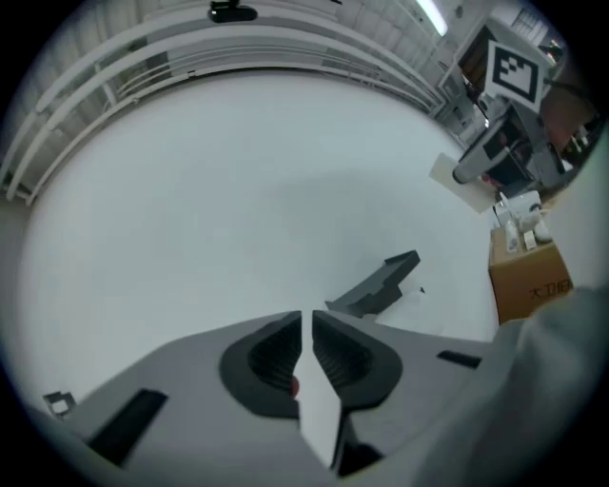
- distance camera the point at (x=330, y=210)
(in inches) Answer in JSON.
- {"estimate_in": 12.1}
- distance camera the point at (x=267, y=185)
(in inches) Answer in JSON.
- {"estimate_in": 11.6}
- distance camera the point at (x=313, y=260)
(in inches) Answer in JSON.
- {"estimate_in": 10.3}
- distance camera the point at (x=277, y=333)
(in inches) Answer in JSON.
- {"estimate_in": 3.0}
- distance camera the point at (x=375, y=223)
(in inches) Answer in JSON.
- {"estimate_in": 12.8}
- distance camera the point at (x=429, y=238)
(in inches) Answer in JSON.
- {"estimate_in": 14.4}
